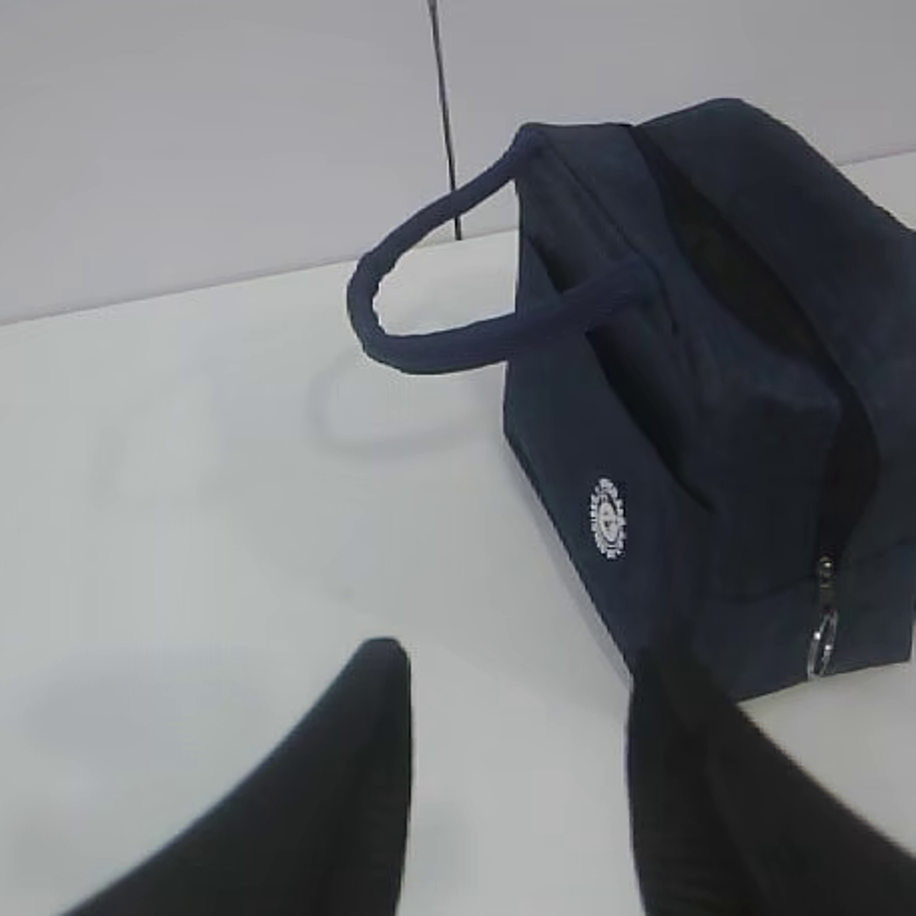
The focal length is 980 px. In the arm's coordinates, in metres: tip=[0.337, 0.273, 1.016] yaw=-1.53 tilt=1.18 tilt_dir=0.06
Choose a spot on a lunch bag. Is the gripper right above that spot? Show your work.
Lunch bag: pixel (740, 401)
Going straight down, the gripper lands: below the picture
Error right in the picture: about 0.072 m
Error up in the picture: about 0.189 m
Picture right, in the arm's axes = (cos(yaw), sin(yaw)) = (cos(-1.53), sin(-1.53)) = (0.041, -0.999)
Picture up, in the arm's axes = (-sin(yaw), cos(yaw)) = (0.999, 0.041)
Move = error right * picture right + error up * picture up = 0.072 * (0.041, -0.999) + 0.189 * (0.999, 0.041) = (0.192, -0.064) m
Target = tip + move = (0.337, 0.273) + (0.192, -0.064) = (0.529, 0.209) m
Distance to move = sqrt(0.192^2 + (-0.064)^2) = 0.202 m
Lined up (within 0.02 m)? 0.202 >= 0.02, so no
